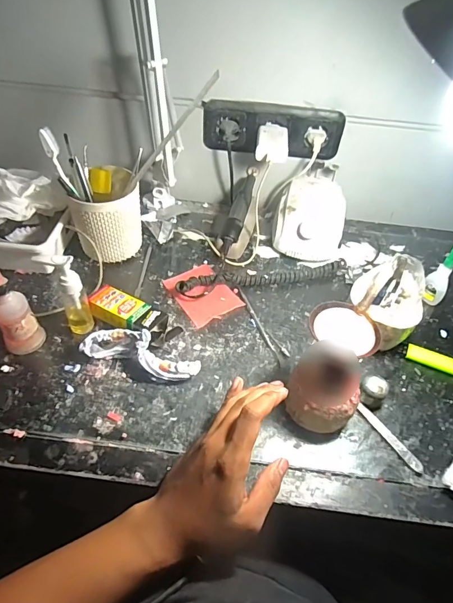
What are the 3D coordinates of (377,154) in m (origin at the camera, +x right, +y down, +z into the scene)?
(0.260, -0.252, 0.666)

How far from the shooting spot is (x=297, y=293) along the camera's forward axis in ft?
1.85

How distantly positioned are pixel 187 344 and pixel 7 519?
11.26 inches

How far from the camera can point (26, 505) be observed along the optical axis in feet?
1.53

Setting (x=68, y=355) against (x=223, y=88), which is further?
(x=223, y=88)

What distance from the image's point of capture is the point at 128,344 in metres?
0.46

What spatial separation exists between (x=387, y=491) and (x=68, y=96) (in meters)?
0.71

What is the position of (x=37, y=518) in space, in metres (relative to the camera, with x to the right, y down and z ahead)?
(-0.223, 0.257, 0.469)

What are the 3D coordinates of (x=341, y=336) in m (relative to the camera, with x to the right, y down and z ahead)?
(0.115, 0.035, 0.391)

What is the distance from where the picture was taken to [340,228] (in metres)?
0.61

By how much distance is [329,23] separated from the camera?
515mm

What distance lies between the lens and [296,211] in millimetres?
588

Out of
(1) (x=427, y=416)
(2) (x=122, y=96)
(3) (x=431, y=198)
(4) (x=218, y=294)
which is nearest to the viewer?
(1) (x=427, y=416)

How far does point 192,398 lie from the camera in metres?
0.44

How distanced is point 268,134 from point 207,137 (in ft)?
0.35

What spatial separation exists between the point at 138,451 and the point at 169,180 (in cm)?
41.1

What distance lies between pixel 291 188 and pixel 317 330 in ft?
1.00

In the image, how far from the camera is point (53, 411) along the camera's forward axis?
42.2 cm

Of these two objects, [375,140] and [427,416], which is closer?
[427,416]

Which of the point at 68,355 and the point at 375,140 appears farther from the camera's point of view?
the point at 375,140

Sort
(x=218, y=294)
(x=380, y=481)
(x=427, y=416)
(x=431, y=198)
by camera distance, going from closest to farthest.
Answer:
(x=380, y=481) → (x=427, y=416) → (x=218, y=294) → (x=431, y=198)

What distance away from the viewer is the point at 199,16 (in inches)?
19.39

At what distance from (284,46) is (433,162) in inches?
12.57
